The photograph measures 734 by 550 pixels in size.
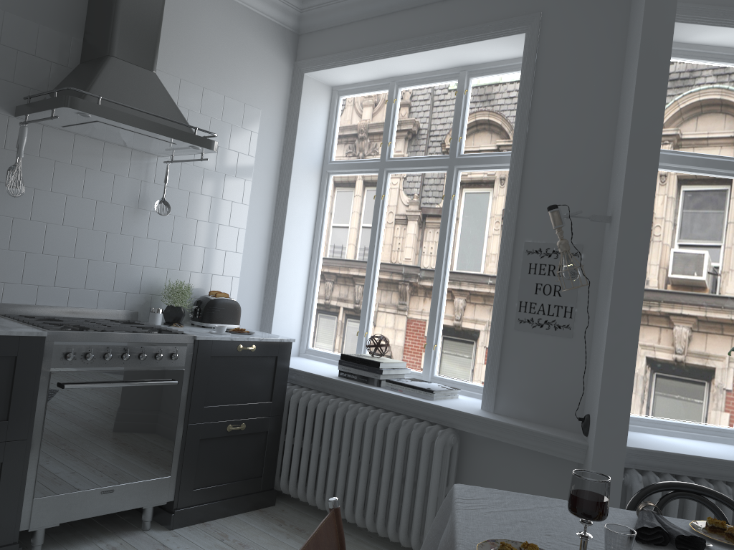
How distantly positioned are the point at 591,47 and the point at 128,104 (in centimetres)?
233

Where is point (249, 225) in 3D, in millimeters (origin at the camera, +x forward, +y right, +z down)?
(4385, -813, -344)

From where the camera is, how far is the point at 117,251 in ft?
12.0

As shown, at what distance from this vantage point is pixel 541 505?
181 cm

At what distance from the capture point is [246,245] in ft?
14.4

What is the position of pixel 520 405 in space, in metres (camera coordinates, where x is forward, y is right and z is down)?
(3.22, 0.78, 0.66)

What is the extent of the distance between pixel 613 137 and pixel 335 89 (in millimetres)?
2334

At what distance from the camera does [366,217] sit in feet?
14.7

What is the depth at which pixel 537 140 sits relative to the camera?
330cm

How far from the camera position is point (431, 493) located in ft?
10.6

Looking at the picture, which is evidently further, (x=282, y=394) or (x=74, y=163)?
(x=282, y=394)

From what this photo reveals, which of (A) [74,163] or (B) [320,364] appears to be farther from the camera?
(B) [320,364]

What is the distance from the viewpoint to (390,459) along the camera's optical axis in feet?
11.2

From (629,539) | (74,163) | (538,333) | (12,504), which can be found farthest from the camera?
(74,163)

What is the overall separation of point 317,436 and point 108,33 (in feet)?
8.13

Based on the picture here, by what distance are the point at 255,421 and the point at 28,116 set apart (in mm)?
2031

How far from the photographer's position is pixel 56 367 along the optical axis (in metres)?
2.85

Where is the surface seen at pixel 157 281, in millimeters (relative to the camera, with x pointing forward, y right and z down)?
(3880, -1280, 42)

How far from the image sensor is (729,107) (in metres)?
3.33

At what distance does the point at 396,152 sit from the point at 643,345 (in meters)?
2.02

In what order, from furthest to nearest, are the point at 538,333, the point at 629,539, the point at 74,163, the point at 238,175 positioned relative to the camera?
the point at 238,175 > the point at 74,163 > the point at 538,333 > the point at 629,539

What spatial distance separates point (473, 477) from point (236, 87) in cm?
285
